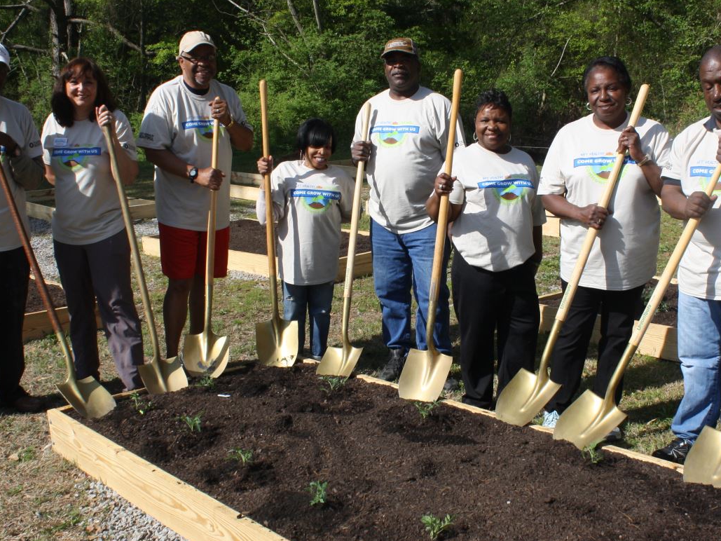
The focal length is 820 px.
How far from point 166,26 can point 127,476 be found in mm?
25201

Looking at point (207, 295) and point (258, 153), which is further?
point (258, 153)

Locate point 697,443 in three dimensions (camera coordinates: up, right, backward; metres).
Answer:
(-0.75, 1.46, -3.49)

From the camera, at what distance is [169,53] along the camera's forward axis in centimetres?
2472

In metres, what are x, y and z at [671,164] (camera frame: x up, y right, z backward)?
(0.49, 1.43, -3.74)

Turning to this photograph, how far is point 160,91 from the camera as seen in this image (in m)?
4.75

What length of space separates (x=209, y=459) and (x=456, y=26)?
2270 cm

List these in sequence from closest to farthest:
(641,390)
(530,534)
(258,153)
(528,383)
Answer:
1. (530,534)
2. (528,383)
3. (641,390)
4. (258,153)

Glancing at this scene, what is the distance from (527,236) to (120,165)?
2231mm

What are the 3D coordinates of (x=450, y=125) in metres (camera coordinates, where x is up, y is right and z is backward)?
(0.72, 0.45, -4.11)

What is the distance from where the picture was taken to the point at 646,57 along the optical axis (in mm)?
21215

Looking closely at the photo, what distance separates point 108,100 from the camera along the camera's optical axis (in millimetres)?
4603

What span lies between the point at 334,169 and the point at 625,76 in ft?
6.44

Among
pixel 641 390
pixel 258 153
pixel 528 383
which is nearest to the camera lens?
pixel 528 383

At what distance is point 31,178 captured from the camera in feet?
14.9

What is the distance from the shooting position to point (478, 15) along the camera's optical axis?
77.4 ft

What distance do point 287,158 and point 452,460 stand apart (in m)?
17.8

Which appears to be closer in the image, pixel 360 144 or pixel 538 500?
pixel 538 500

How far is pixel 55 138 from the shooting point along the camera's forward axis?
454 cm

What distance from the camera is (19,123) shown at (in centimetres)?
459

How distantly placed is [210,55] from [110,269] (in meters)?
1.35

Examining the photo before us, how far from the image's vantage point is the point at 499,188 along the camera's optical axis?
13.8 ft

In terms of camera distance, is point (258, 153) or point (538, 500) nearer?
point (538, 500)
